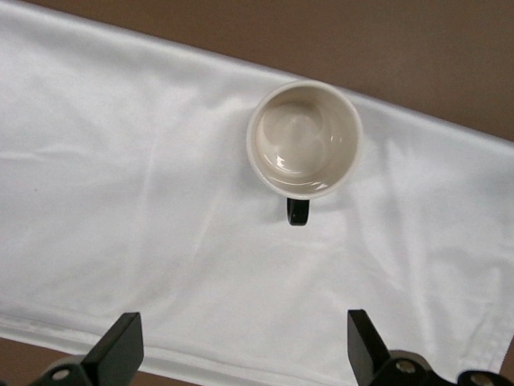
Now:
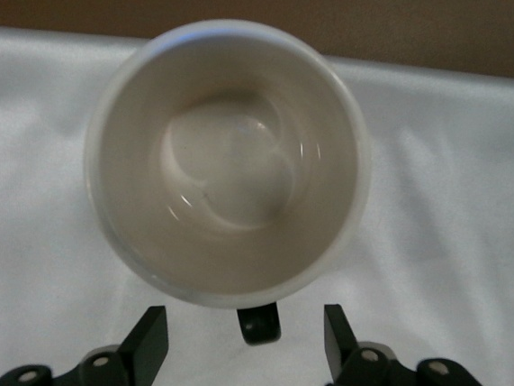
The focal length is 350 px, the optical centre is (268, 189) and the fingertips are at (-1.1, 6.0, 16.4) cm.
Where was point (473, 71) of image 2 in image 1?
[434, 115]
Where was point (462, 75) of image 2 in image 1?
[427, 116]
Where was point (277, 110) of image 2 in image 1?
[323, 115]
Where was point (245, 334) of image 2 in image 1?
[291, 217]
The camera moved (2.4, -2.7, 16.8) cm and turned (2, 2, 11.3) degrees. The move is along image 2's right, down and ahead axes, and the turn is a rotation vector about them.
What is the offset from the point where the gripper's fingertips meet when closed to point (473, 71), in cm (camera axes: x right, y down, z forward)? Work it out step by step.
Same point in image 1: (434, 115)
Lens distortion: small
Without the rotation = (434, 115) rotated by (-2, -2, -11.3) degrees = (402, 99)
Shift in x = 402 − 473 = -71 px
Pixels from centre = 402 − 268 = 134 px
Depth = (focal length × move right − pixels from centre × move ahead) ÷ shift = (350 × 2.4 − 134 × 16.8) ÷ (-71) = (840 − 2251.2) ÷ (-71) = -1411.2 ÷ (-71) = 19.9 cm
Right of the camera ≈ 11.8 cm
Down from the camera ≈ -6.8 cm
From the fingertips = (right, down, depth) − fingertips = (11.8, -6.8, 19.9) − (-1.1, 6.0, 16.4) = (12.9, -12.8, 3.5) cm
Between the fingers? no
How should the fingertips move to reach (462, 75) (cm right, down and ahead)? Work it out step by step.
Same point in image 1: (427, 116)
Lens distortion: small
Without the rotation = (427, 116) rotated by (-2, -2, -11.3) degrees = (396, 102)
Shift in x = 396 − 462 = -66 px
Pixels from centre = 396 − 268 = 128 px
Depth = (focal length × move right − pixels from centre × move ahead) ÷ shift = (350 × 2.4 − 128 × 16.8) ÷ (-66) = (840 − 2150.4) ÷ (-66) = -1310.4 ÷ (-66) = 19.9 cm
Right of the camera = (x − centre x) × depth ÷ focal length = (462 − 268) × 19.9 ÷ 350 = 11.0 cm
Down from the camera = (y − centre y) × depth ÷ focal length = (75 − 189) × 19.9 ÷ 350 = -6.5 cm
From the fingertips = (right, down, depth) − fingertips = (11.0, -6.5, 19.9) − (-1.1, 6.0, 16.4) = (12.1, -12.5, 3.5) cm
Between the fingers? no
